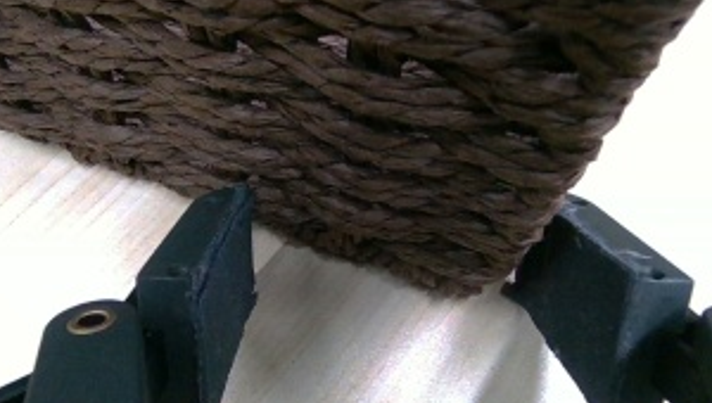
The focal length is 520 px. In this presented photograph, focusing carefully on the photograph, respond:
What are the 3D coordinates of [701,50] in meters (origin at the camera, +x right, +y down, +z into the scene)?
(0.099, -0.043, 0.148)

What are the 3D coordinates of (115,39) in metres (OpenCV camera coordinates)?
(-0.036, -0.024, 0.075)

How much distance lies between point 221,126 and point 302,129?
1.5 centimetres

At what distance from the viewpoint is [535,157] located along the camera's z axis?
6.2cm

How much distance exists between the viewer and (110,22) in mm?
73

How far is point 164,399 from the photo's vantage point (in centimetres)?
6.8

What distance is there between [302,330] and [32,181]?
0.073 meters

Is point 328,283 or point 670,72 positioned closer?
point 328,283

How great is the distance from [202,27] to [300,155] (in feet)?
0.076

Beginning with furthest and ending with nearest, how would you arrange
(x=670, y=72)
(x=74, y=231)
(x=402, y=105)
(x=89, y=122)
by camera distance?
(x=670, y=72), (x=74, y=231), (x=89, y=122), (x=402, y=105)

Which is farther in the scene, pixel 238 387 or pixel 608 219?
pixel 238 387

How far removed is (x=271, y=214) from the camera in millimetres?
98

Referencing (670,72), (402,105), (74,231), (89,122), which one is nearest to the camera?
(402,105)

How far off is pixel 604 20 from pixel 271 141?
4.9 cm

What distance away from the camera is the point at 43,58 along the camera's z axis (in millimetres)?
86

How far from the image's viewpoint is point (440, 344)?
105 mm

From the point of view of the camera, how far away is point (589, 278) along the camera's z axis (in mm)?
72

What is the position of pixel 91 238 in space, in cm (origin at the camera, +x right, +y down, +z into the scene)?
(-5.7, 0.8, 11.0)

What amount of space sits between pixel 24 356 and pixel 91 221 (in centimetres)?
3.0

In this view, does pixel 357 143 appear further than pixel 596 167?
No

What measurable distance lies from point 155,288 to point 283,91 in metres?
0.031

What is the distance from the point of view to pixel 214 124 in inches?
3.22

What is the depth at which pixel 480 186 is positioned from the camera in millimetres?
71
